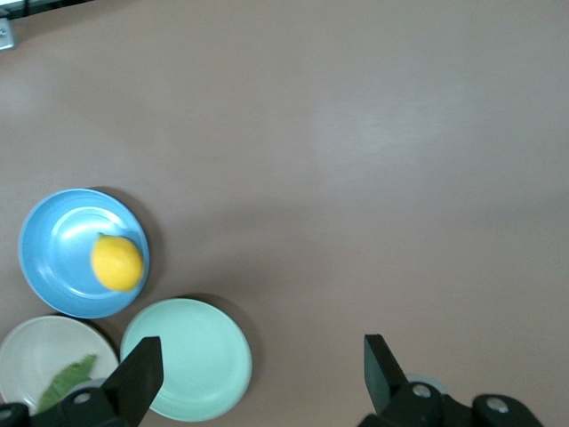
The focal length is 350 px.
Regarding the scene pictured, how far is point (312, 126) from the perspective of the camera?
490 mm

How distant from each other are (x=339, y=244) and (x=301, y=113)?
0.20 meters

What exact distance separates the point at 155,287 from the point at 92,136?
0.812ft

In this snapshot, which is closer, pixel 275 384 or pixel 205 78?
pixel 205 78

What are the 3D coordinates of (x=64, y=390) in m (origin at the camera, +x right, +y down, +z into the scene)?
(-0.326, 0.258, 0.499)

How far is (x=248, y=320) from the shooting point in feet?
1.74

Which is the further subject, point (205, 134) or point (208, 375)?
point (208, 375)

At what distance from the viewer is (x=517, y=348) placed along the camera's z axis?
1.667 ft

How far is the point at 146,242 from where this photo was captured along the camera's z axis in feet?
1.65

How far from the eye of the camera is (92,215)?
1.692ft

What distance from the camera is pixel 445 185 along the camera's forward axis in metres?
0.49

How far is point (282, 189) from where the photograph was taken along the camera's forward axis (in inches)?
19.81

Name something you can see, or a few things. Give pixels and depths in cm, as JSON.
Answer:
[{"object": "lemon", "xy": [116, 263], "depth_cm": 46.9}, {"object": "blue plate", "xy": [58, 241], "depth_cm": 52.5}]

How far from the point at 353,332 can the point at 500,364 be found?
225 millimetres

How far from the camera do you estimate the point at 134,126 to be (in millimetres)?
506

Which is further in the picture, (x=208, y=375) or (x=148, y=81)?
(x=208, y=375)

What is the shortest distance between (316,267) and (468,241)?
0.22m

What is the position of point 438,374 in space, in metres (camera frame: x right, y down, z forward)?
(0.232, 0.243, 0.521)
